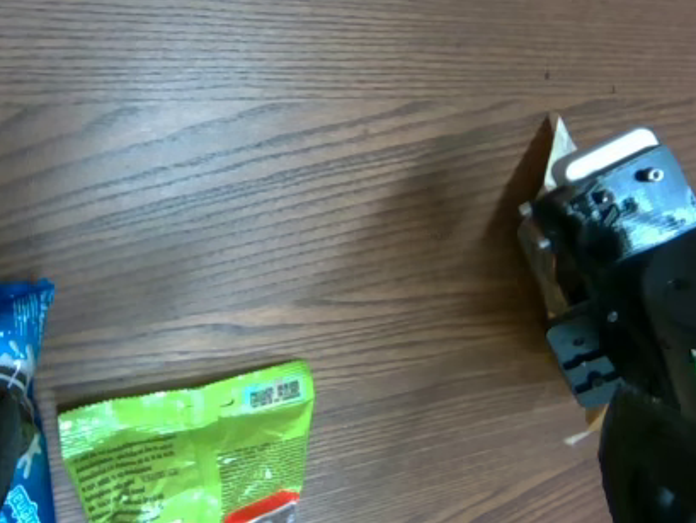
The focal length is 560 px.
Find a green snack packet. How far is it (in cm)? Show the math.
Location: (184, 457)
Endpoints: (75, 488), (307, 440)
Size in the image = √((307 − 75)² + (488 − 440)²) = 237 px
Actual size ≈ 13.3 cm
Depth = focal length × actual size ÷ size in the image = 560 × 13.3 ÷ 237 = 31.4 cm
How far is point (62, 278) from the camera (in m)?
0.290
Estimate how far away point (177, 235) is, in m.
0.310
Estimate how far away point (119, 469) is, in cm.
28.9
